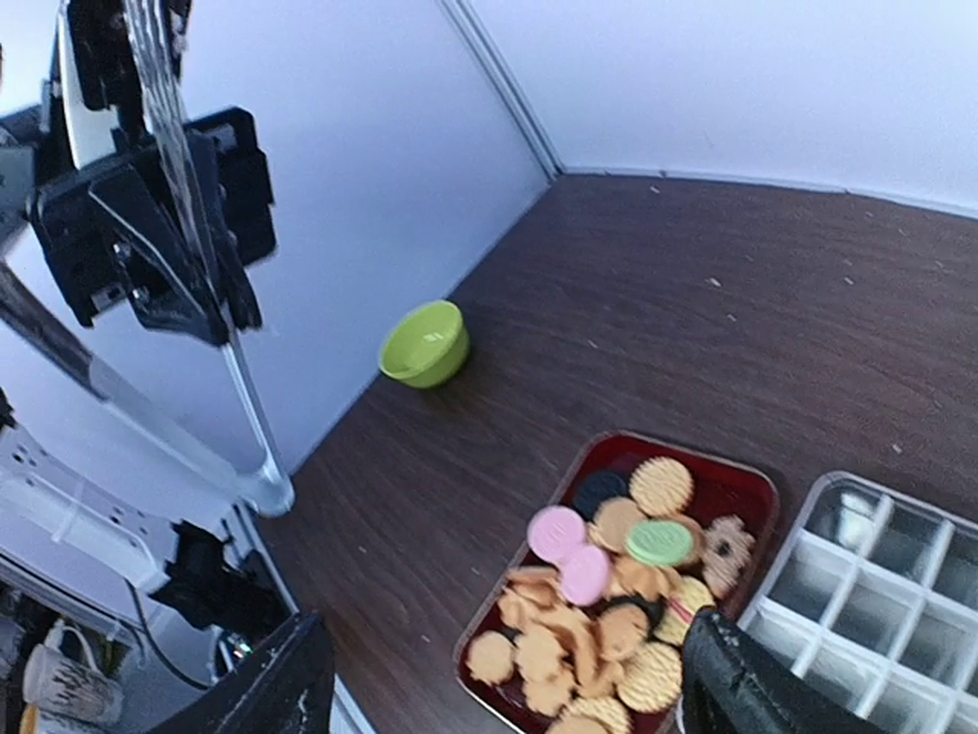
Input: Does a leftward translation of the gripper move it away from the red tray at column 731, row 488? Answer yes or no.
Output: Yes.
Input: From the camera's view, is the tan cookie at column 660, row 485 to the right of my hand? Answer yes or no.
Output: Yes.
